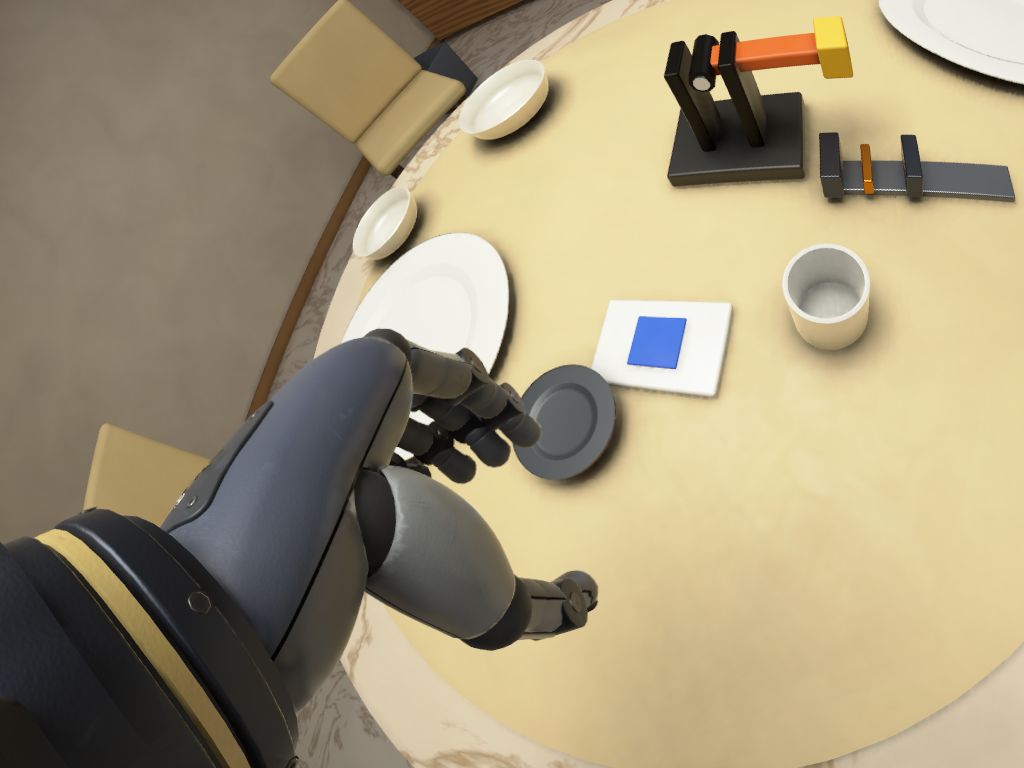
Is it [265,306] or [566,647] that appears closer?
[566,647]

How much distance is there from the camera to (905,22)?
359 millimetres

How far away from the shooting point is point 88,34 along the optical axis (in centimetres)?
153.3

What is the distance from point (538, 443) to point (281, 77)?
1.96 m

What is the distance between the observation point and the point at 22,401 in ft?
5.41

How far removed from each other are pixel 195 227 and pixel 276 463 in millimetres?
2880

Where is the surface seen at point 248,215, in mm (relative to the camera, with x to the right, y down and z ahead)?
(-1491, -953, 2504)

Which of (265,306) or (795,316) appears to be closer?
(795,316)

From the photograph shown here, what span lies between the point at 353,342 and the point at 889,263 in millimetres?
431

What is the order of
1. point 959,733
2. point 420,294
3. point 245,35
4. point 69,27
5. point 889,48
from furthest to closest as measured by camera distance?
point 245,35 → point 69,27 → point 420,294 → point 889,48 → point 959,733

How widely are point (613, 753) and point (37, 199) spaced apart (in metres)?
2.94

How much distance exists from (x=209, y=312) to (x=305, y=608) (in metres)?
2.88

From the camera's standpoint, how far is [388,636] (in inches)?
21.45

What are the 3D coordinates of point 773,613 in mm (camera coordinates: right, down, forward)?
(193, 169, 315)

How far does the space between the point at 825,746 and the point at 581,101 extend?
80.7 centimetres

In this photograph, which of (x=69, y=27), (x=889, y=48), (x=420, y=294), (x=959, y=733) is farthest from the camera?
(x=69, y=27)

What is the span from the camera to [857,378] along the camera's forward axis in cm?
33.5

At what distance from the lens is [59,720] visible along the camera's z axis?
0.03 meters

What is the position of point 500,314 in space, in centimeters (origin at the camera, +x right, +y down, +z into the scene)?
(-1.3, -8.0, 57.8)

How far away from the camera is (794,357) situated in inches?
14.74

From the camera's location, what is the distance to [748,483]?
14.35 inches

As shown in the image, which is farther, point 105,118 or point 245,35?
point 245,35

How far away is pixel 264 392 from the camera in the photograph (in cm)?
270.0
